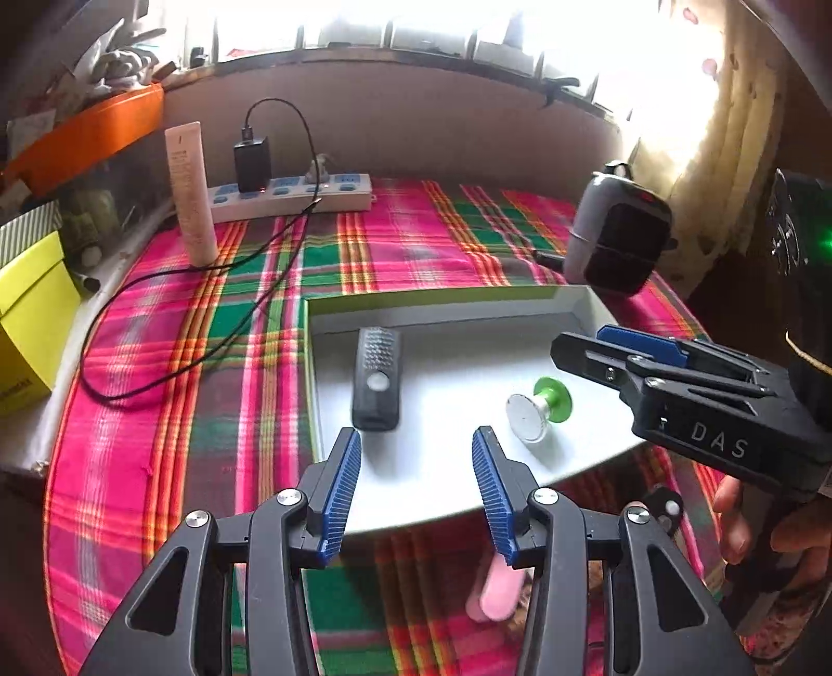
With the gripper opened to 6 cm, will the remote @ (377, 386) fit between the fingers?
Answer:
Yes
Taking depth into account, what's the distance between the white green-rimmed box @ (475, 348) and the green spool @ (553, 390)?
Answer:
7.1 cm
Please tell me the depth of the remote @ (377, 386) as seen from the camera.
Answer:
17.8 cm
